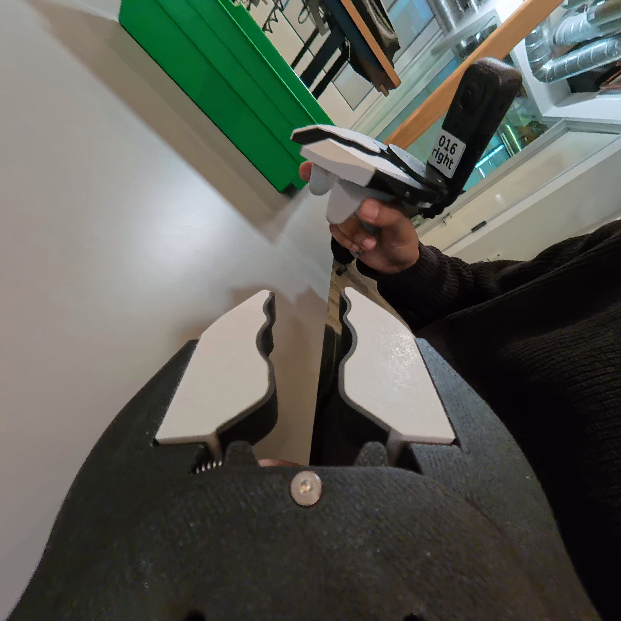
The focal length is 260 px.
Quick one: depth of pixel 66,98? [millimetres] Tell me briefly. Estimated at 195 mm.
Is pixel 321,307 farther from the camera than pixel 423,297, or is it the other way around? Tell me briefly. It would be pixel 423,297.
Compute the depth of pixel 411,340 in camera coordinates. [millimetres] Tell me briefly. That's 91 mm.
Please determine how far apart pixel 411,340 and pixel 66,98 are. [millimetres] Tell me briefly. I get 295 mm.
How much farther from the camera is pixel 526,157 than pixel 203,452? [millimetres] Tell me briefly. by 3085 mm
